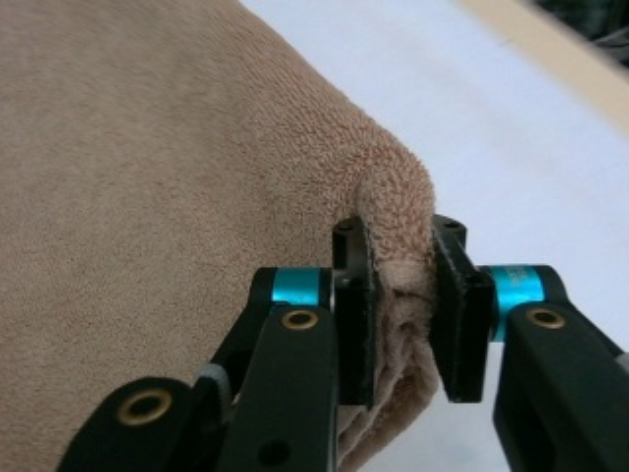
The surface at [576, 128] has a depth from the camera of 25.0cm.
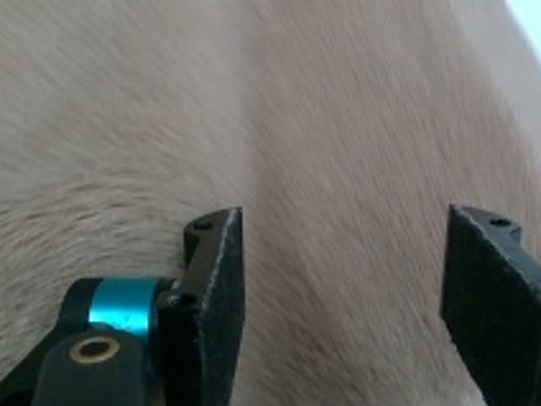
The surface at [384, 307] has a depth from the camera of 12.8cm.
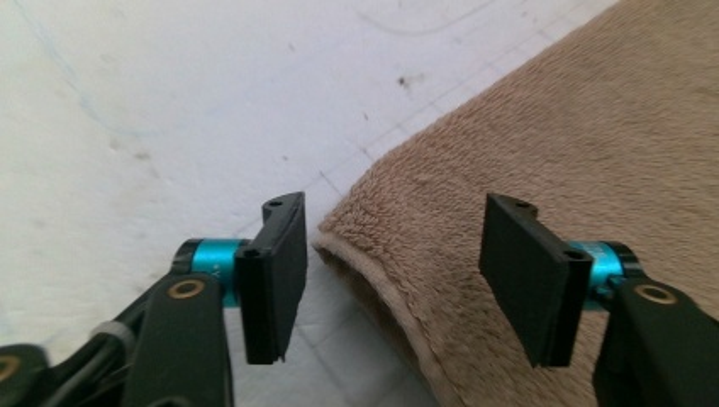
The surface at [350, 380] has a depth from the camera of 10.7cm.
